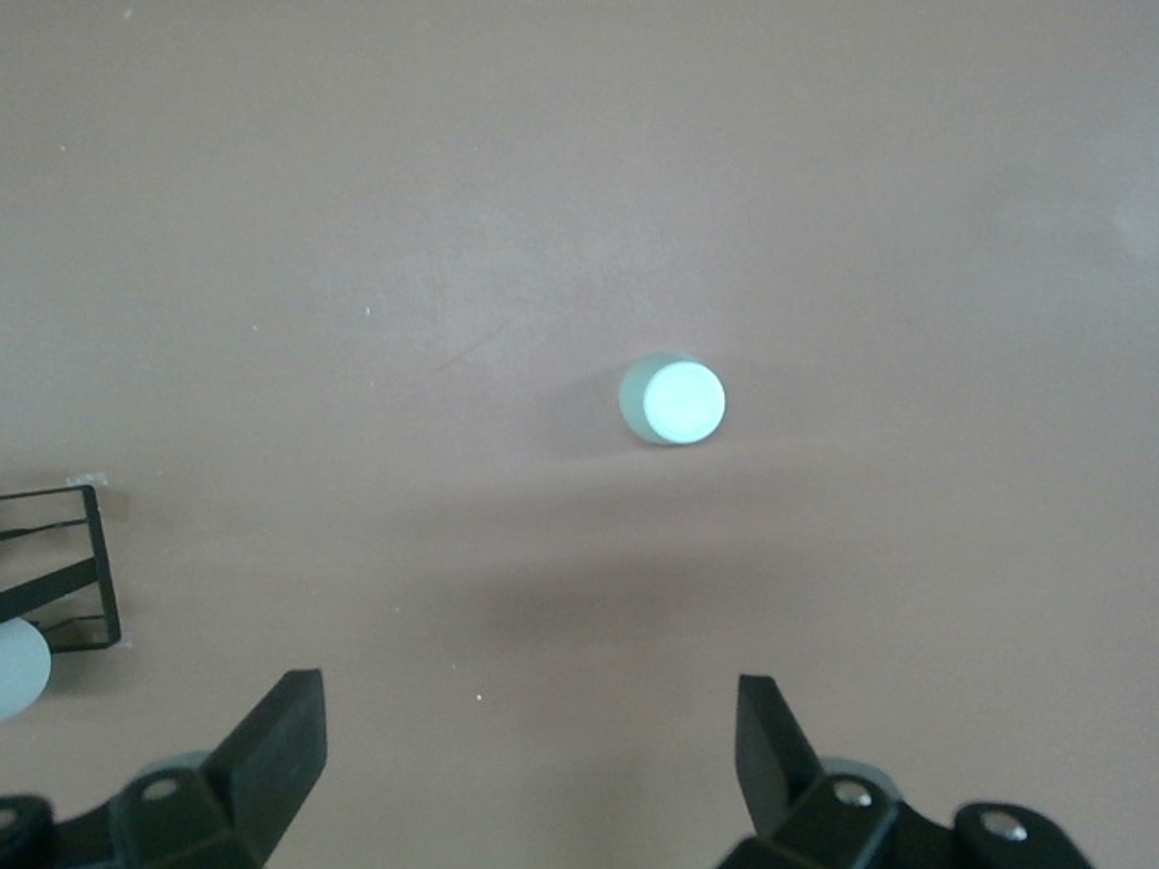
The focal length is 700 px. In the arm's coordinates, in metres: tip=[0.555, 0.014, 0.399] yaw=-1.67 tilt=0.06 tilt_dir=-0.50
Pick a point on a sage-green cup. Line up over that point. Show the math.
Sage-green cup: at (674, 404)
Spot straight below the gripper: (554, 481)
Gap right in the image: about 0.082 m
Gap up in the image: about 0.062 m
Image right, in the arm's axes = (cos(yaw), sin(yaw)) = (cos(-1.67), sin(-1.67)) = (-0.099, -0.995)
Image up, in the arm's axes = (-sin(yaw), cos(yaw)) = (0.995, -0.099)
Move = gap right * image right + gap up * image up = 0.082 * (-0.099, -0.995) + 0.062 * (0.995, -0.099) = (0.054, -0.088) m
New position = tip + move = (0.555, 0.014) + (0.054, -0.088) = (0.609, -0.074) m
Length of the move = sqrt(0.054^2 + (-0.088)^2) = 0.103 m
Lined up before moving (within 0.02 m)? 0.103 >= 0.02, so no
